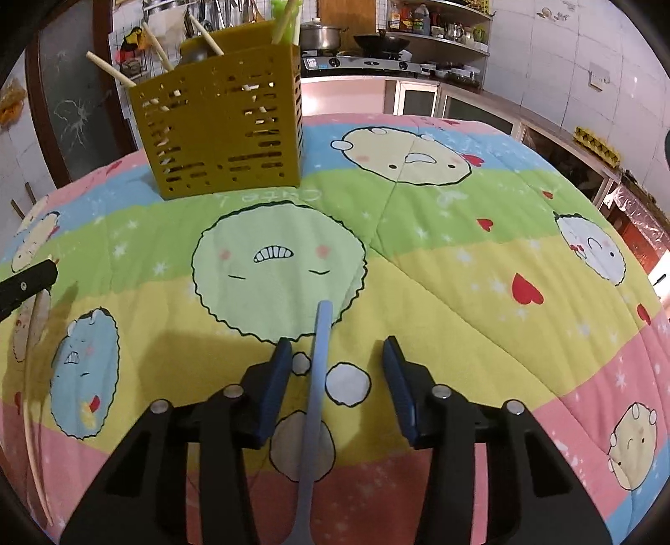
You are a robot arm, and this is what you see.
Query: For point (x=355, y=236) and point (x=475, y=346), how much farther from the camera is the first?
Result: about 0.054 metres
Query: Measure how much further back point (x=150, y=282) is relative to point (x=159, y=346).
Result: about 0.028 metres
Query: How far away does the blue spoon at (x=319, y=369) sit from the point where this was shot?
Result: about 0.116 metres
Query: How much greater is the camera distance to point (x=413, y=71) than to point (x=369, y=352)?
Result: about 0.934 metres
Query: please estimate depth for point (x=353, y=293)
Result: about 0.145 metres
